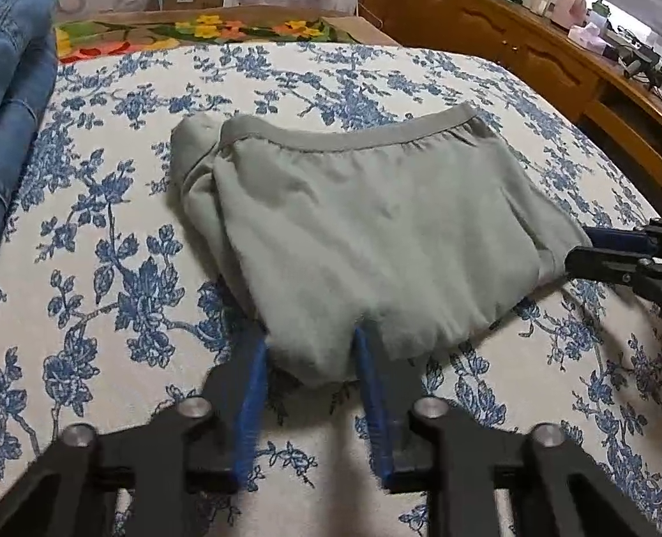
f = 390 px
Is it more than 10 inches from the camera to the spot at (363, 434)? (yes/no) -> no
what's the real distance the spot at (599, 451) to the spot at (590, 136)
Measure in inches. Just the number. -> 53.4
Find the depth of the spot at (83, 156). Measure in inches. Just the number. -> 7.6
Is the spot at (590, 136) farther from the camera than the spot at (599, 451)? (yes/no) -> yes
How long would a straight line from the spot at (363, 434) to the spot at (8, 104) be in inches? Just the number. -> 9.9
